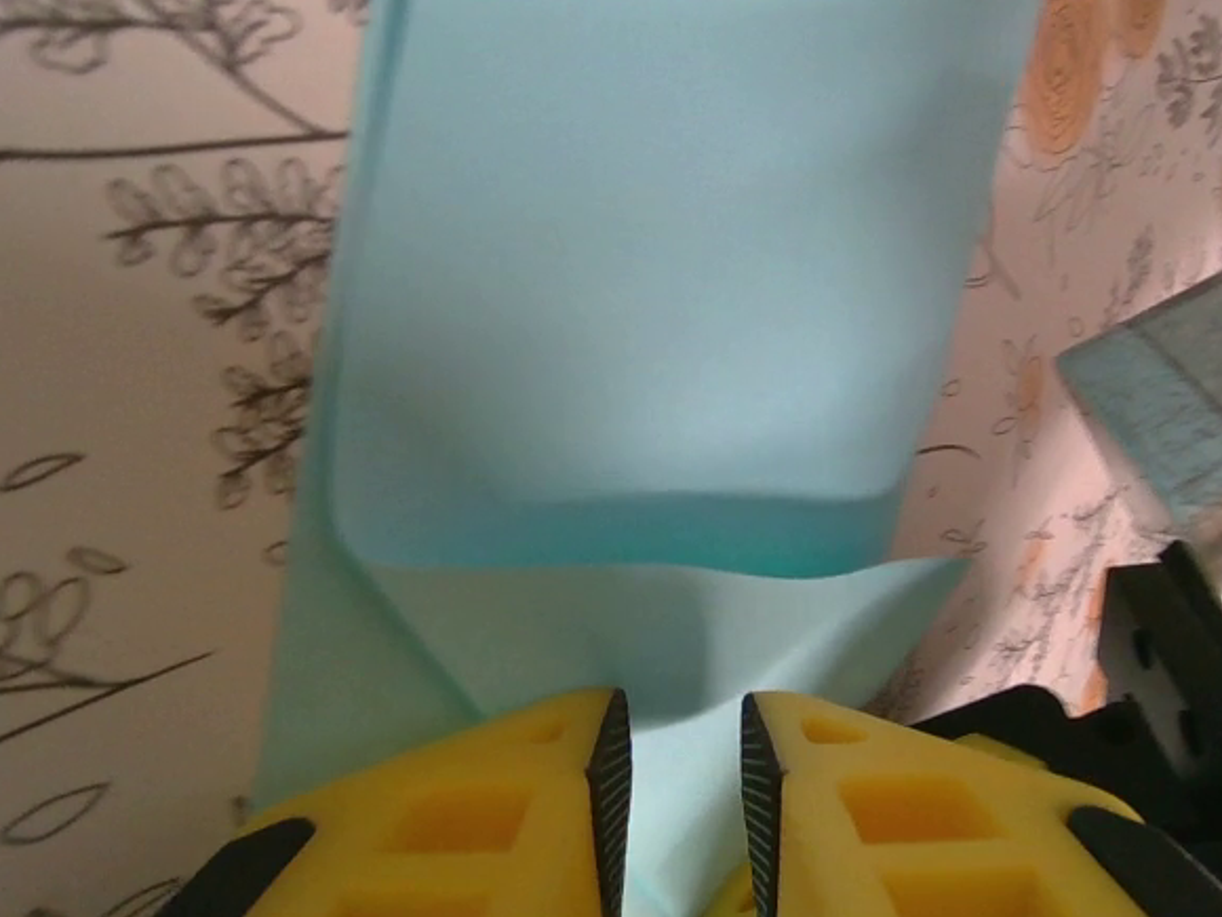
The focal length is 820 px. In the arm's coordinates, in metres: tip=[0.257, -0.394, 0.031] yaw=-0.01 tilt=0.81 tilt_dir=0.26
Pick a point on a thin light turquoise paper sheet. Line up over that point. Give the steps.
Thin light turquoise paper sheet: pixel (664, 203)
Going straight down, the gripper lands at: (620, 684)
Error right in the picture ≈ 0.009 m
Error up in the picture ≈ 0.058 m
Picture right, in the arm's axes = (cos(yaw), sin(yaw)) = (cos(-0.01), sin(-0.01)) = (1.000, -0.010)
Picture up, in the arm's axes = (-sin(yaw), cos(yaw)) = (0.010, 1.000)
Move = error right × picture right + error up × picture up = 0.009 × (1.000, -0.010) + 0.058 × (0.010, 1.000) = (0.010, 0.058) m
Target = tip + move = (0.257, -0.394) + (0.010, 0.058) = (0.267, -0.336) m
Length of the move = √(0.010² + 0.058²) = 0.059 m
Already lined up (within 0.02 m)? 0.059 ≥ 0.02, so no
